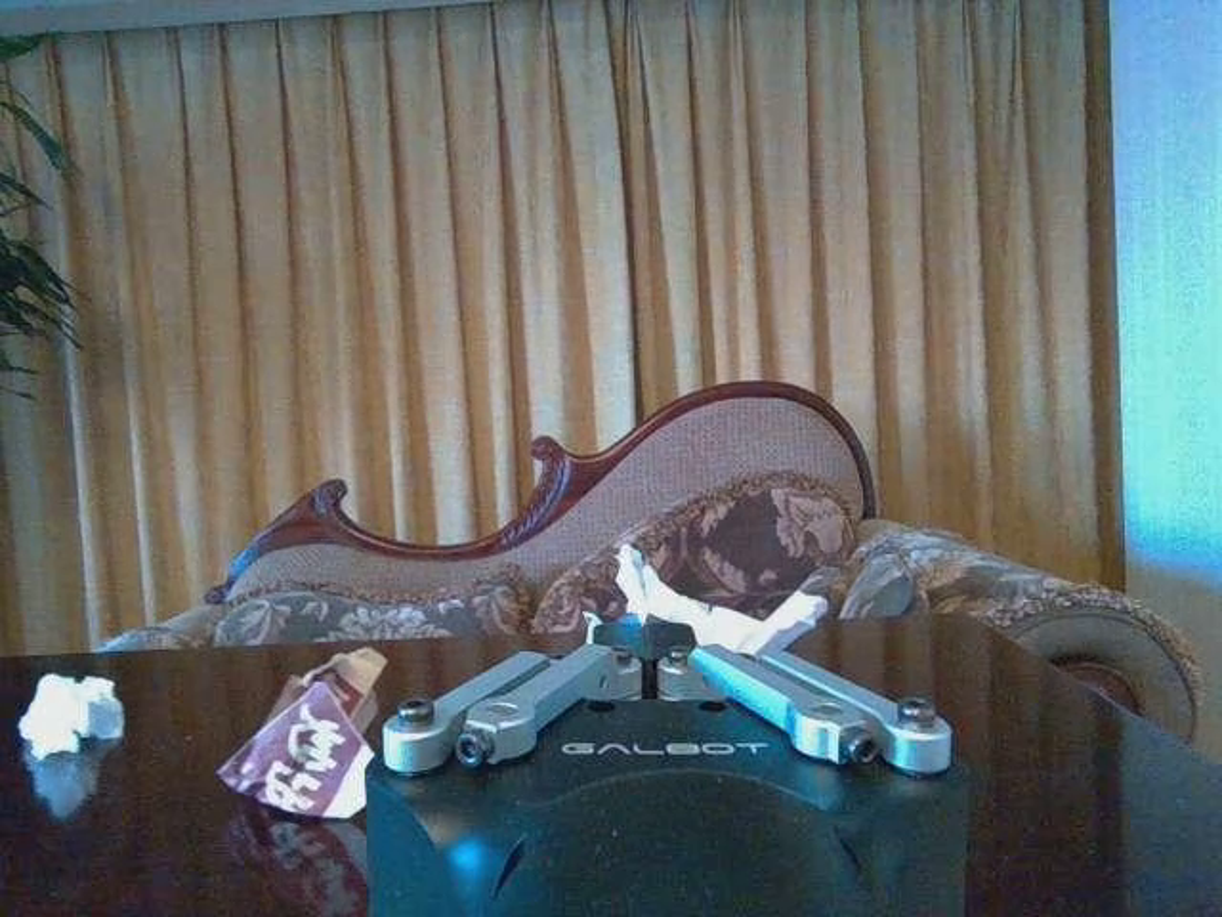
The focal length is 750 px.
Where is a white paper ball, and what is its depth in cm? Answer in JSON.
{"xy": [69, 711], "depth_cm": 50.9}
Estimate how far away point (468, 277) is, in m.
2.413
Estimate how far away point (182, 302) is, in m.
2.441
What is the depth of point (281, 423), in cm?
245.8
